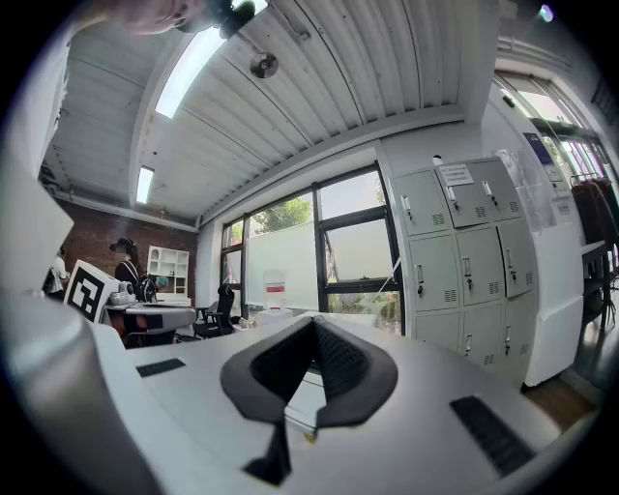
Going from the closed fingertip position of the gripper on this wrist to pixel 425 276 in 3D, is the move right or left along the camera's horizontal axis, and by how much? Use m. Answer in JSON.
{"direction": "right", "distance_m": 0.657}

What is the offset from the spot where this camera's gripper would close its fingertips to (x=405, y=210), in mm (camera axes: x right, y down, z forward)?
(603, -282, 718)

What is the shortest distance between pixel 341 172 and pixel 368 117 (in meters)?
0.816

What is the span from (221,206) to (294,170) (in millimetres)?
2140

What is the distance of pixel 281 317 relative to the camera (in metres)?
1.472

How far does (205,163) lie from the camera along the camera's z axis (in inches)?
74.61

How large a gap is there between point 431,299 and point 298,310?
1754 millimetres

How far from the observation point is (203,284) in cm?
319.6

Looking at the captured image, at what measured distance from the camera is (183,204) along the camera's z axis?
9.768 feet

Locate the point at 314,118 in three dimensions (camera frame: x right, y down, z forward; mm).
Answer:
(34, -1535, 1427)

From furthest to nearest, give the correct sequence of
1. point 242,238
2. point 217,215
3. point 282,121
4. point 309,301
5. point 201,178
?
1. point 217,215
2. point 242,238
3. point 201,178
4. point 309,301
5. point 282,121

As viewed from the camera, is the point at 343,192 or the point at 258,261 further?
the point at 258,261

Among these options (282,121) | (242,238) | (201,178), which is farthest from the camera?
(242,238)

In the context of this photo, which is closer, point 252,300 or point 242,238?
point 252,300

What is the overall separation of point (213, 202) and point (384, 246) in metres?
3.783

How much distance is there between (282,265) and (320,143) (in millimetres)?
1906

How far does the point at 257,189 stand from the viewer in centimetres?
245.3

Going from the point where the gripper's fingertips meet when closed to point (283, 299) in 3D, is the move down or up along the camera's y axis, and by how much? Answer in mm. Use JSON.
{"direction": "down", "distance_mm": 551}

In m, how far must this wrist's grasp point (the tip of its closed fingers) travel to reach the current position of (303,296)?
2.045

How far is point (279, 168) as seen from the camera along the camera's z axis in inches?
83.22

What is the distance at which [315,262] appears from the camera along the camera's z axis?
203.0 cm

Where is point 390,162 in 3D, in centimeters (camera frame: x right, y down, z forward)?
(85.8, -91.5, 136.7)

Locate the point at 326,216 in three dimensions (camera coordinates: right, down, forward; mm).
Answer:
(209, -435, 2078)

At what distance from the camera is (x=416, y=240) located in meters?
0.767

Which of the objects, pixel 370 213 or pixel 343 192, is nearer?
pixel 370 213

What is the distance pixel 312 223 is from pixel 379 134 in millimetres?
1479

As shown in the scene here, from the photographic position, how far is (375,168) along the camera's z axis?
1.739m
